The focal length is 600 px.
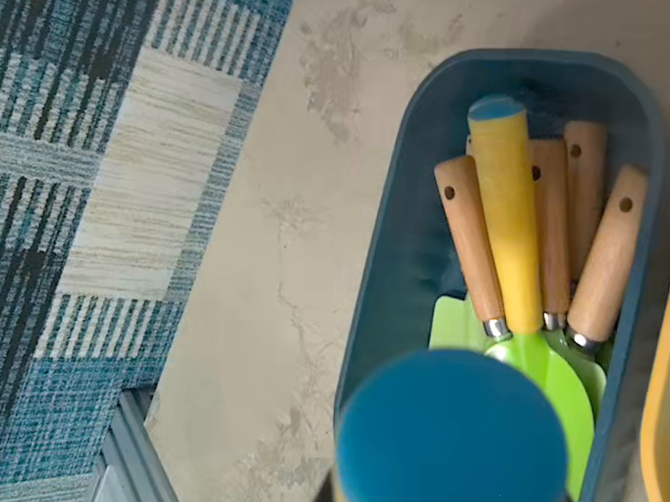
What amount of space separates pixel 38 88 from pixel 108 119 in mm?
65

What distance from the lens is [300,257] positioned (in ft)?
1.758

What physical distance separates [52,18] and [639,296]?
542 millimetres

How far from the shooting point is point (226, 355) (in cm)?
60.9

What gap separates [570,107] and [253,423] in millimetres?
375

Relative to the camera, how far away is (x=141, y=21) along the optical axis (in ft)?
1.972

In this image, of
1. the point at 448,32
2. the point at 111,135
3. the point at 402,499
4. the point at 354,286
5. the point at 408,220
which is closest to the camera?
the point at 402,499

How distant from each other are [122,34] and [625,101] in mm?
491

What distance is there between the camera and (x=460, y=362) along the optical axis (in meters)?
0.073

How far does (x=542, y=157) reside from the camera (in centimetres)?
27.7

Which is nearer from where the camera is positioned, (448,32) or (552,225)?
(552,225)

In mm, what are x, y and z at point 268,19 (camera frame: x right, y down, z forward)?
(-69, -239, 660)

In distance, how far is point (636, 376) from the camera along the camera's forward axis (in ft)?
0.816

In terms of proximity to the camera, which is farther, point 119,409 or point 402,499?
point 119,409

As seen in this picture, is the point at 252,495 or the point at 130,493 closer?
the point at 252,495

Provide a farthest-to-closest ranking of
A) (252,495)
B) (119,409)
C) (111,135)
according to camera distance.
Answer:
(119,409) > (111,135) > (252,495)

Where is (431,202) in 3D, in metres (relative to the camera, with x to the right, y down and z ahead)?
(0.063, -0.030, 0.374)

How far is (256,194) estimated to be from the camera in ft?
1.983

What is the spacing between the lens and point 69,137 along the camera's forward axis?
2.033ft

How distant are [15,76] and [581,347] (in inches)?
20.71

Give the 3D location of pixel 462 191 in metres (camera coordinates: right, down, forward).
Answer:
(0.067, -0.030, 0.306)

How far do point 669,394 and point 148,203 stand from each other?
57.3cm

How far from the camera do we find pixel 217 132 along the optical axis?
0.690 metres
